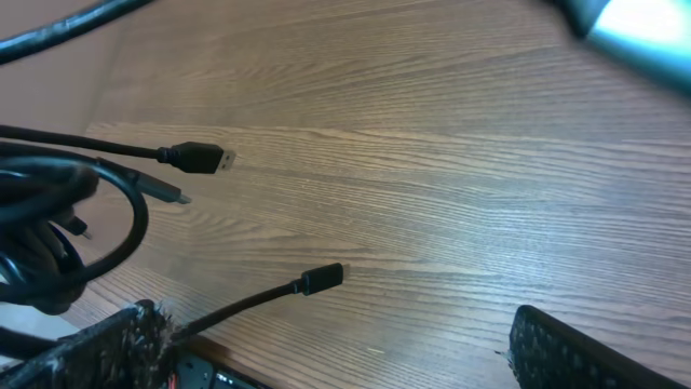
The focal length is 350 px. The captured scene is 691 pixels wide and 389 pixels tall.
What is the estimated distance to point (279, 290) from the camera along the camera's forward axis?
0.492 m

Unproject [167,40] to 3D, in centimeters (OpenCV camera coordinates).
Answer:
(-41.8, -36.4, 83.4)

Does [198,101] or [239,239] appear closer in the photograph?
[239,239]

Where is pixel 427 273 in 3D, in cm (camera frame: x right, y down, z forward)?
(10.0, 9.6, 41.3)

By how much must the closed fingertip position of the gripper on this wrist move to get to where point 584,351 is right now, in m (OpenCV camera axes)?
(0.048, -0.004, -0.027)

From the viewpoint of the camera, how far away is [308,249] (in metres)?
0.494

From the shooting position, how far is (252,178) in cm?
57.9

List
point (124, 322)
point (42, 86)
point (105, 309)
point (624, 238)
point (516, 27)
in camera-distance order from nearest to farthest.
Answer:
point (124, 322), point (624, 238), point (516, 27), point (105, 309), point (42, 86)

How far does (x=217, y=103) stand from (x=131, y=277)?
36.3cm

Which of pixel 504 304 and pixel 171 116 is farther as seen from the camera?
pixel 171 116

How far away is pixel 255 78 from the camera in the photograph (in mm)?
649

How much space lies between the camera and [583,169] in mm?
372

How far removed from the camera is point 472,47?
47.1 centimetres

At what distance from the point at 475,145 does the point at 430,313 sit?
0.209 meters

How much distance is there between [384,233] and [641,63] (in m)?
0.340

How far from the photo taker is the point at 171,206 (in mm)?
651

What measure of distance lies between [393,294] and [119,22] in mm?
1025

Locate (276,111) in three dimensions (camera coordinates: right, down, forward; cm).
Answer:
(-11.2, -13.8, 59.9)

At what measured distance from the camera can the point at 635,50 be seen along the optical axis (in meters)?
0.383

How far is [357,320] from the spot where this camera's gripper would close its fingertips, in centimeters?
36.1

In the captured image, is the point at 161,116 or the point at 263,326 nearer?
the point at 263,326

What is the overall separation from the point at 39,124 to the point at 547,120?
1.042 m

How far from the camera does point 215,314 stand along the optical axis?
527 millimetres

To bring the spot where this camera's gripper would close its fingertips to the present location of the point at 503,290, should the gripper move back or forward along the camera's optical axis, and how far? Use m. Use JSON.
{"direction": "forward", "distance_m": 0.278}

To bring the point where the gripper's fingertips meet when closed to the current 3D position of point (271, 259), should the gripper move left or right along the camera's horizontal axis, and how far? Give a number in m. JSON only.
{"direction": "left", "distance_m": 0.104}

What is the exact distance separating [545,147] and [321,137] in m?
0.302

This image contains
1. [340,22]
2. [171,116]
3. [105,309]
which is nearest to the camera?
[340,22]
